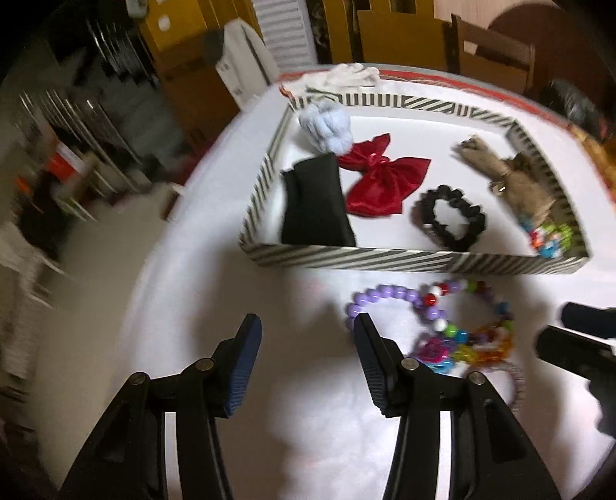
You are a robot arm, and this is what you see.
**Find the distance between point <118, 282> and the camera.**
48.2 inches.

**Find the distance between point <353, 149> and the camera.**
8.7 inches.

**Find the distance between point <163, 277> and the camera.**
8.2 inches.

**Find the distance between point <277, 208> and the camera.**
8.6 inches.

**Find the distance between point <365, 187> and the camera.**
7.5 inches.

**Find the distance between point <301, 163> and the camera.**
8.1 inches.

